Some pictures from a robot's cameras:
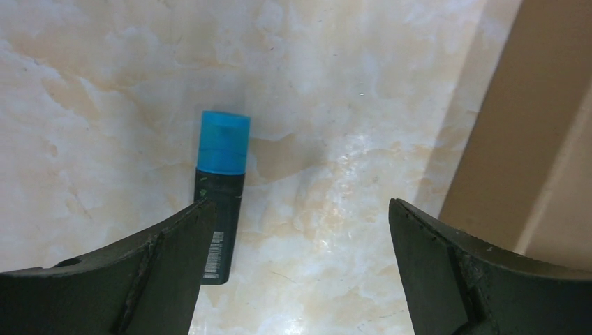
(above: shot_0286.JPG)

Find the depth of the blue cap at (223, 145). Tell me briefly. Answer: 0.162 meters or so.
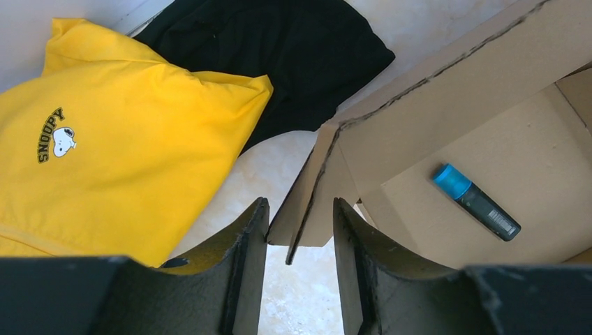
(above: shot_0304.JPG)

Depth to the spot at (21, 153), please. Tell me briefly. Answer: Approximately 0.328 meters.
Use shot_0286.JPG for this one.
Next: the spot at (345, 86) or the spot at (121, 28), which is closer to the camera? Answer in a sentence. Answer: The spot at (121, 28) is nearer.
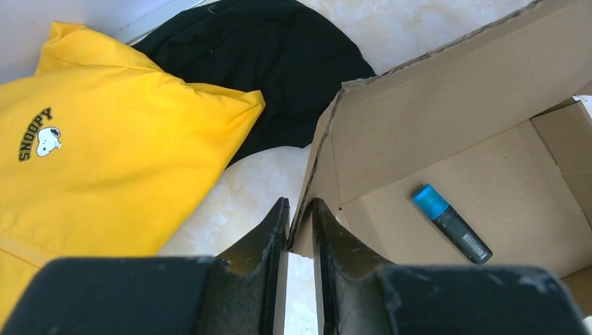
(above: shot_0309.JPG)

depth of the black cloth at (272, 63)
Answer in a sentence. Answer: The black cloth at (272, 63) sits about 0.358 meters away.
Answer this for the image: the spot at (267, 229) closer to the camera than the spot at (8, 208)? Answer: Yes.
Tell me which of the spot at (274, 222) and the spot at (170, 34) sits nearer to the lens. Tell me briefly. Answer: Looks like the spot at (274, 222).
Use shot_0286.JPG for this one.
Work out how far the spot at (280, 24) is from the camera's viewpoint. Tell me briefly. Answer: 0.168 meters from the camera.
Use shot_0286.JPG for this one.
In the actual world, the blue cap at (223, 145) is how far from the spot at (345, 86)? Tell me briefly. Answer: Somewhere around 0.081 meters.
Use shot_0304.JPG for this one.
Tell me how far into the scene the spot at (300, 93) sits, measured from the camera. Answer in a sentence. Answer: The camera is 0.343 meters from the spot at (300, 93).
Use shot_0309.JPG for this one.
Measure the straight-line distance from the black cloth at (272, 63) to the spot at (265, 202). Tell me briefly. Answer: Just about 0.166 meters.
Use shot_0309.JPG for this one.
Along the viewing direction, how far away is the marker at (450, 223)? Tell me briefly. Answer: Roughly 0.330 meters.
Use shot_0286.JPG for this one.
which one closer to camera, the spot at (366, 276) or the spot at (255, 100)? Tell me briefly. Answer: Should be the spot at (255, 100).
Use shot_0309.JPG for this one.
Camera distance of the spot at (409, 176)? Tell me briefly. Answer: About 0.351 meters from the camera.
